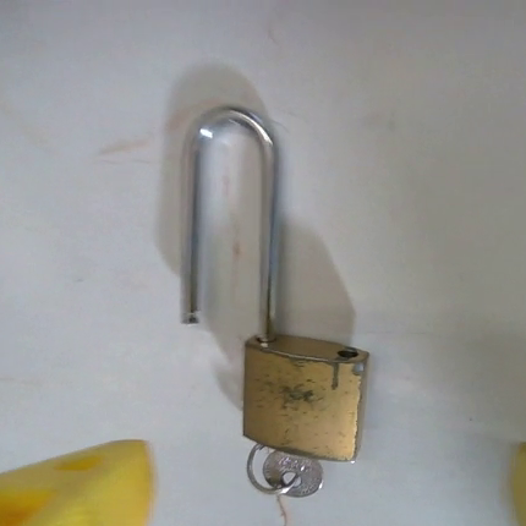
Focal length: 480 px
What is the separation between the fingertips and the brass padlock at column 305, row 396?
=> 0.8 inches
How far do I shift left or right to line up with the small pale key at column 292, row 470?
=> left: 0.4 inches
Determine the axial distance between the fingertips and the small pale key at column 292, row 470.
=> 1.0 inches
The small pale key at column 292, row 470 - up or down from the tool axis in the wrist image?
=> down
